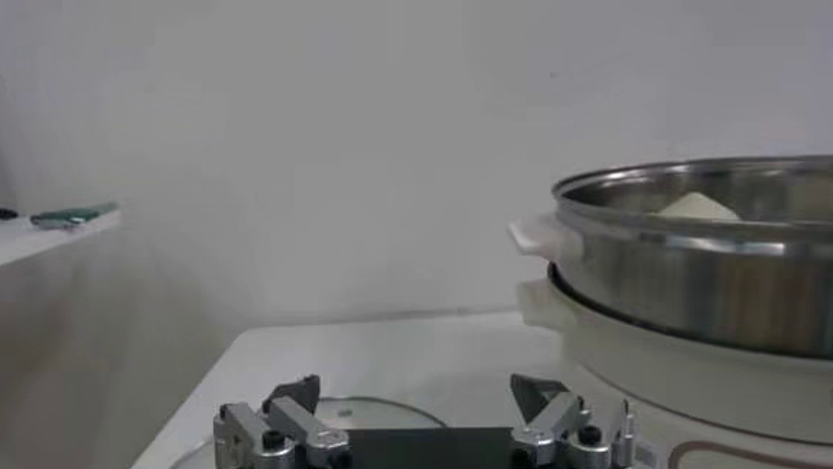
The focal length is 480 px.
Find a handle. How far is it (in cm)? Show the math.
Pixel: (543, 238)
Edges: (515, 244), (579, 234)
Span in the image = √((579 − 515)² + (244 − 234)²) = 65 px
True span ≈ 4.5 cm
Distance = focal length × true span / span in the image = 480 × 4.5 / 65 = 33.2 cm
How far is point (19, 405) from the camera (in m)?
0.820
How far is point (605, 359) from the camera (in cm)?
33.6
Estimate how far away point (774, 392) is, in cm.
26.0
